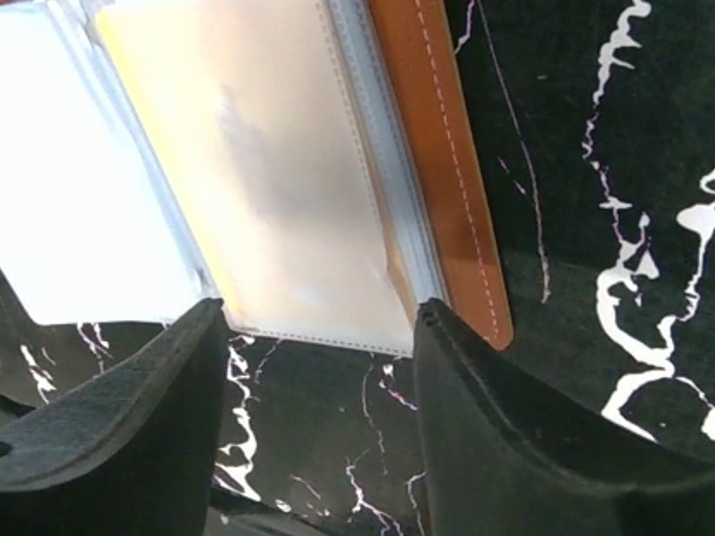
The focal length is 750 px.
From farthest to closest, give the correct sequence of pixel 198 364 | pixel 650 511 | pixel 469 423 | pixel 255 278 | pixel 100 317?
1. pixel 100 317
2. pixel 255 278
3. pixel 198 364
4. pixel 469 423
5. pixel 650 511

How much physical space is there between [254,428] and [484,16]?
0.558 feet

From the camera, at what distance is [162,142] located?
0.165 meters

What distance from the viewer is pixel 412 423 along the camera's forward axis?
0.715 feet

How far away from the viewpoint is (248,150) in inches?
6.16

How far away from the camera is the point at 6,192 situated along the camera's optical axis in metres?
0.196

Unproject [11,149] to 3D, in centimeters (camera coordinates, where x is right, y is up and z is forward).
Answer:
(-8.9, 3.0, 18.5)

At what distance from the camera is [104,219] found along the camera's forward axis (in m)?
0.194

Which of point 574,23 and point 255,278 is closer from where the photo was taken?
point 574,23

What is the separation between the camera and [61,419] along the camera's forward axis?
8.6 centimetres

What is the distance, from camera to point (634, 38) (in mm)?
123

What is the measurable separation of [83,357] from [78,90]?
5.25 inches

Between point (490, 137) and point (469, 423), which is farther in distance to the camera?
point (490, 137)

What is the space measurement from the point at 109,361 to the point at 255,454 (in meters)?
0.062

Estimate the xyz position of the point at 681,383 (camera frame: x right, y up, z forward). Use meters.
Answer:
(0.071, -0.025, 0.169)

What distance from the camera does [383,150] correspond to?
0.144 meters

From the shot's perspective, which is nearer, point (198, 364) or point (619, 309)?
point (198, 364)

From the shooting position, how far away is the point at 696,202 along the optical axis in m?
0.139

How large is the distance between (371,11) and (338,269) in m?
0.061

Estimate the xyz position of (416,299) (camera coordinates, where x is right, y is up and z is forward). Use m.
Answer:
(0.013, -0.007, 0.166)

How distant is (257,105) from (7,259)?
10.8 cm

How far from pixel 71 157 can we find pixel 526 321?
117 millimetres

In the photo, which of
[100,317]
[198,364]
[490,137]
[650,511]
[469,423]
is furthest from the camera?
[100,317]
